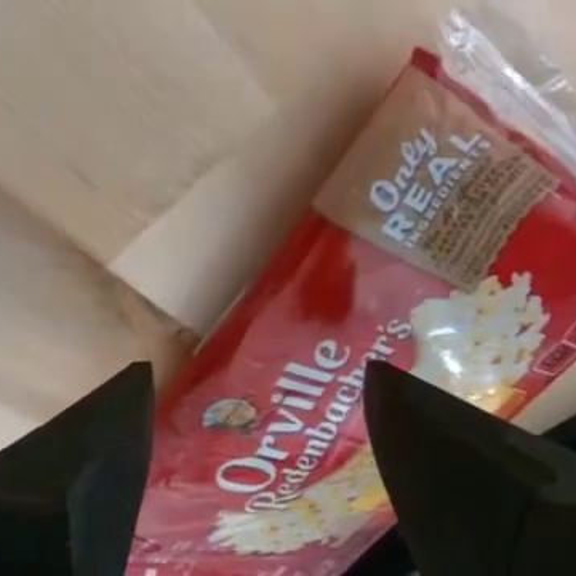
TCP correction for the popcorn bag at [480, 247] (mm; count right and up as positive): [43, 28]
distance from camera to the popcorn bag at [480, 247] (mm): 103
